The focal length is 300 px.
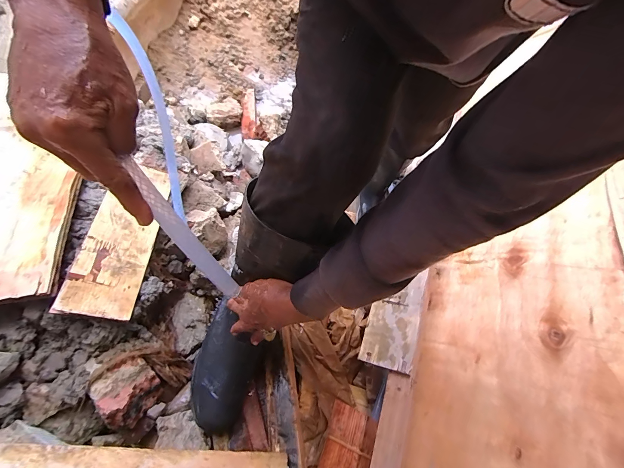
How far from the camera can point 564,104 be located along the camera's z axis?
0.518 ft

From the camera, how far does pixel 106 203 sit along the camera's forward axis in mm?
585

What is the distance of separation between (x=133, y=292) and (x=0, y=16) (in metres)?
1.761

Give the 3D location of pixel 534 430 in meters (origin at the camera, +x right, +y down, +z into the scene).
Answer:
(0.343, 0.304, 0.460)

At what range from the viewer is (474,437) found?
50.3 centimetres

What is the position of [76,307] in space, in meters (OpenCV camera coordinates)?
(-0.379, 0.119, 0.480)

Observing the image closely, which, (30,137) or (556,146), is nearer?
(556,146)

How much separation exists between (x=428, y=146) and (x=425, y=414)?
524 millimetres

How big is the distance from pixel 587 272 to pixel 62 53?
2.500ft

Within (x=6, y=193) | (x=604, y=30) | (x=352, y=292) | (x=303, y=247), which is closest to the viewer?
(x=604, y=30)

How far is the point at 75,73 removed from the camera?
19.0 centimetres

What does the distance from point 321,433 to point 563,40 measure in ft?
2.020

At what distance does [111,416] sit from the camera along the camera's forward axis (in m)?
0.450

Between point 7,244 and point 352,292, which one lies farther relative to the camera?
point 7,244

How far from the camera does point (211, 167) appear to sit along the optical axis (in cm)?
84.0

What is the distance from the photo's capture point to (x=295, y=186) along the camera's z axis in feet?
0.919

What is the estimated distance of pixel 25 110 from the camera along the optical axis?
193 mm

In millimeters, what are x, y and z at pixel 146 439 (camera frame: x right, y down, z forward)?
(-279, 346, 502)

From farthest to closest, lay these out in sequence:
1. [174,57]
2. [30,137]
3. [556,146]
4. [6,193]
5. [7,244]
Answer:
[174,57] > [6,193] > [7,244] > [30,137] > [556,146]

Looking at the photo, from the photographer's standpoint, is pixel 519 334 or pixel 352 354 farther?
pixel 352 354

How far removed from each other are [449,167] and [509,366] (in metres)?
0.483

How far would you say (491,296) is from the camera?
611 millimetres

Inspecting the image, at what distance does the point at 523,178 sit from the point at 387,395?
505 millimetres
